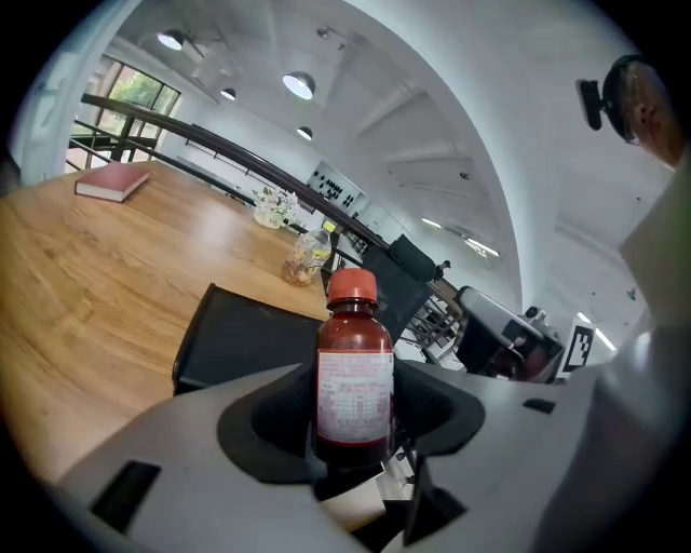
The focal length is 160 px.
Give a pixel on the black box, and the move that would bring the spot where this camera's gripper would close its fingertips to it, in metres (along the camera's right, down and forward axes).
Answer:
(243, 339), offset (-0.138, 0.022, 0.067)

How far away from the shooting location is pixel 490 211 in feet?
9.307

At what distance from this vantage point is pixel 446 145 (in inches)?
93.07

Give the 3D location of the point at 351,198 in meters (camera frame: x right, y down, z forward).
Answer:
(0.151, -3.302, 6.241)

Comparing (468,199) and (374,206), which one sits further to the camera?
(374,206)

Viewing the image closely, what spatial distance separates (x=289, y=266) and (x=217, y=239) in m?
0.225

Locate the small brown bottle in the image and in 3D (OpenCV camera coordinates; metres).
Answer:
[353,376], at (0.003, 0.056, 0.086)

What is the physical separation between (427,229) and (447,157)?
11.217 ft

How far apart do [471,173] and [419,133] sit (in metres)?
1.373

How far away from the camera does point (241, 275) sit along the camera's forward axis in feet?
1.135

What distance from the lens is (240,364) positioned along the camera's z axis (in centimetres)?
15.2

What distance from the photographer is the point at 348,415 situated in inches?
3.12

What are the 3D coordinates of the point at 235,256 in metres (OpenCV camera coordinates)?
(-0.297, -0.060, 0.383)

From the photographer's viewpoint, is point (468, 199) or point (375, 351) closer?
point (375, 351)

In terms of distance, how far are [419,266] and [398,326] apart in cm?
39.1

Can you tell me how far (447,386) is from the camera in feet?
0.201

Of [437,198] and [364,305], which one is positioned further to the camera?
[437,198]

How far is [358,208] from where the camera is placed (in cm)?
626.0

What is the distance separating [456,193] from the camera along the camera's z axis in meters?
3.419
